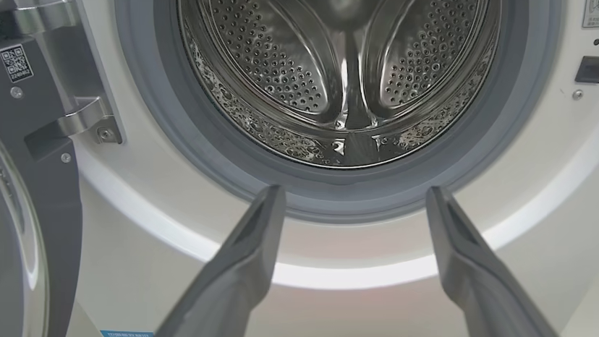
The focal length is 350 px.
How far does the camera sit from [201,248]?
0.358 meters

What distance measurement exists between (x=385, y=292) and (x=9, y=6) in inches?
14.34

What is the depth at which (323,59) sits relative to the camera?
2.018 feet

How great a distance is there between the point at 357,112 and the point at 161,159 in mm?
400

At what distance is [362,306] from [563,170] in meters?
0.241

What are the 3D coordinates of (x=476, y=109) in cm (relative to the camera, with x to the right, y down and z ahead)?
(15.2, -5.0, 28.2)

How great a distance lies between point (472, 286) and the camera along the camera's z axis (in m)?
0.067

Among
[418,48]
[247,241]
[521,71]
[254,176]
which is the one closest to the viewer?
[247,241]

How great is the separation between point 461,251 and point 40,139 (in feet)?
0.904

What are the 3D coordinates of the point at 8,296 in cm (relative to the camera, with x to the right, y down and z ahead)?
(-12.8, 5.7, 17.7)

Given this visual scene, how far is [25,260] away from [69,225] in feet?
0.375

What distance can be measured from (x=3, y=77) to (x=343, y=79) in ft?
1.588

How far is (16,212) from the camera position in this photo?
16.0cm

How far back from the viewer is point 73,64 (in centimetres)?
27.7

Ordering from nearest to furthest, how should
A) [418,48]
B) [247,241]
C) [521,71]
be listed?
[247,241] < [521,71] < [418,48]

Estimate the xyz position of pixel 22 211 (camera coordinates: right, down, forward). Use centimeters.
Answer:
(-11.1, 1.8, 16.1)

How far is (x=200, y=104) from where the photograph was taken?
32.4 cm

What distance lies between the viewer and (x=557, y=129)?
0.258 m

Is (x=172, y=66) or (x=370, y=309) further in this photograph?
(x=370, y=309)

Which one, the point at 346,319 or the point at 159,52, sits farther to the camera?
the point at 346,319

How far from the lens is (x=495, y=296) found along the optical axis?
0.062 meters

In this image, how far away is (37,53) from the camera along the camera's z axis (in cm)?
24.0
